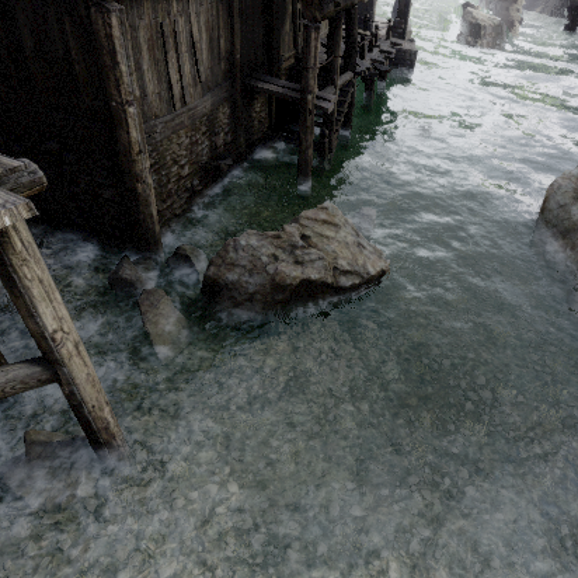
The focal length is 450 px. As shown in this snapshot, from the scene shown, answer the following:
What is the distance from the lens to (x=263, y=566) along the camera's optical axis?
5.92 m

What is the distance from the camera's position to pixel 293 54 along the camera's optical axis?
1694 cm

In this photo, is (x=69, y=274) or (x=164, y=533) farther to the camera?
(x=69, y=274)

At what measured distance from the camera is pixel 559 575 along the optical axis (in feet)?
19.0

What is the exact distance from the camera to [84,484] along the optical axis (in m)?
6.59

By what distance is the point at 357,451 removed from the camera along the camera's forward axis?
7460 mm

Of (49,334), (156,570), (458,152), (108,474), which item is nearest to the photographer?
(49,334)

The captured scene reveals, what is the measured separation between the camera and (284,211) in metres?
13.6

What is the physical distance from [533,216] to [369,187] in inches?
214

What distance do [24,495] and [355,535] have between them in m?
4.79

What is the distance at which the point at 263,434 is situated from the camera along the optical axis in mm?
7646

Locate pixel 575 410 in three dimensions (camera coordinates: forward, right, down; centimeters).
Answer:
(827, 580, 245)

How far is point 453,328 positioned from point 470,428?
285 cm

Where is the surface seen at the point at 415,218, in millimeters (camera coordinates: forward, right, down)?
(14226, 4075, -2155)

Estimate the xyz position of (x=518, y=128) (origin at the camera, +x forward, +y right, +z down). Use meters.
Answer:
(21.80, 11.18, -7.63)

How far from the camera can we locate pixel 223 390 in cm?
834

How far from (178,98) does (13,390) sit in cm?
771

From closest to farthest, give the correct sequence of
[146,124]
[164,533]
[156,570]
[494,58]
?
1. [156,570]
2. [164,533]
3. [146,124]
4. [494,58]

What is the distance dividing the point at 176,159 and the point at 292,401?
6.50 metres

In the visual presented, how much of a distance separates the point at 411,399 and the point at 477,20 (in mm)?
37492

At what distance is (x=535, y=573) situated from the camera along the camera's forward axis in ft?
19.1

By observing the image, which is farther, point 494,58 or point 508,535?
point 494,58

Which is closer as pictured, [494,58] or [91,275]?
[91,275]
